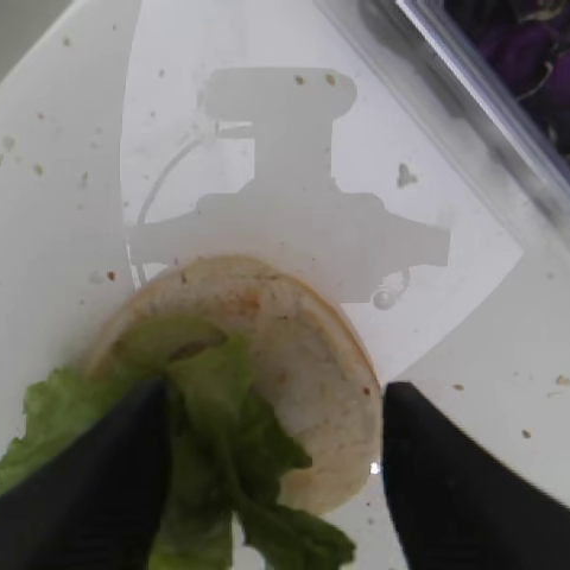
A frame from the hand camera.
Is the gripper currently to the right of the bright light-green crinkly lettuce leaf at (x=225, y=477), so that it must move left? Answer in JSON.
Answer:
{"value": true}
